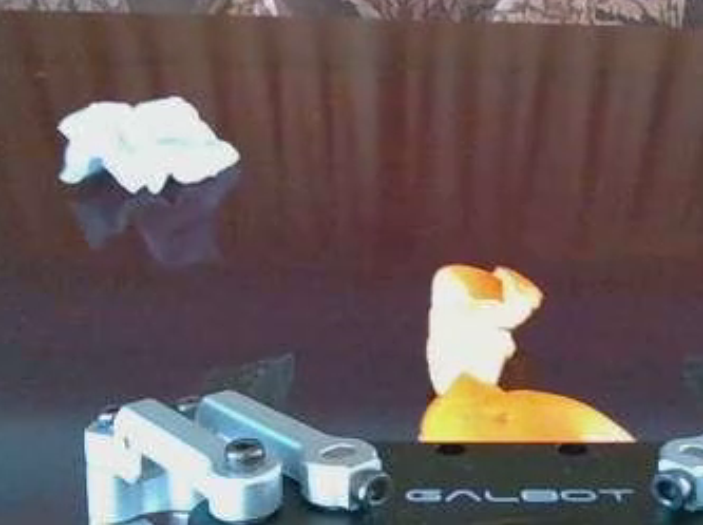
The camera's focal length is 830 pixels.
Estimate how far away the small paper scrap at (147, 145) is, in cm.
33.6
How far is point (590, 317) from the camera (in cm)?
29.8
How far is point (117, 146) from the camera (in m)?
0.34
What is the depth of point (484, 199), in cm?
35.5
